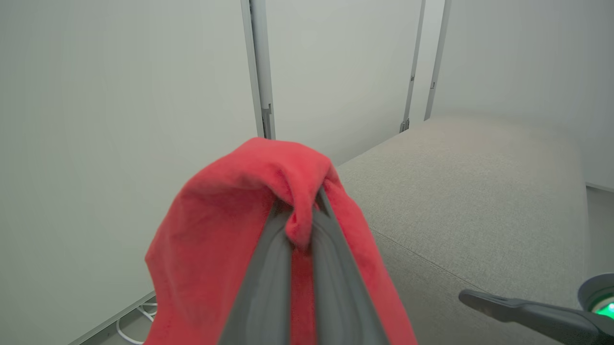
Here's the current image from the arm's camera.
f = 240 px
Which one's nearer, the point at x=331, y=47 or the point at x=514, y=76? Reply in plain English.
Closer: the point at x=331, y=47
Which one's nearer, the point at x=168, y=125 or the point at x=437, y=259? Reply in plain English.
Closer: the point at x=437, y=259
Which one's nearer, the point at x=500, y=103 or the point at x=158, y=193? Reply in plain English.
Closer: the point at x=158, y=193
Can you estimate how far the point at x=158, y=193 is from the point at x=514, y=76? Roughly is fine. Reply in plain English.
Roughly 1524 mm.
